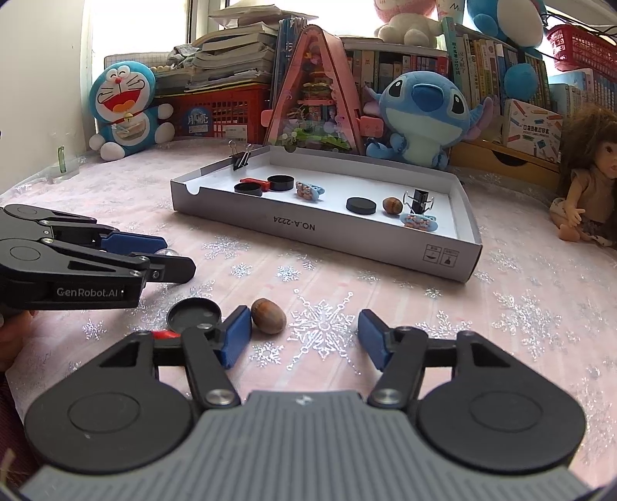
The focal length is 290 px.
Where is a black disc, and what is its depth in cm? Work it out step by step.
Location: (358, 205)
Endpoints: (346, 202), (375, 209)
Apparent size = √((375 - 346)² + (209 - 202)²) = 30 px
Actual size ≈ 3.2 cm
Distance = focal length · actual size / apparent size = 290 · 3.2 / 30 = 30.9 cm
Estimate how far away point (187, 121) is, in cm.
64.4
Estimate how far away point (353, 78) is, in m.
0.463
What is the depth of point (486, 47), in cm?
38.2
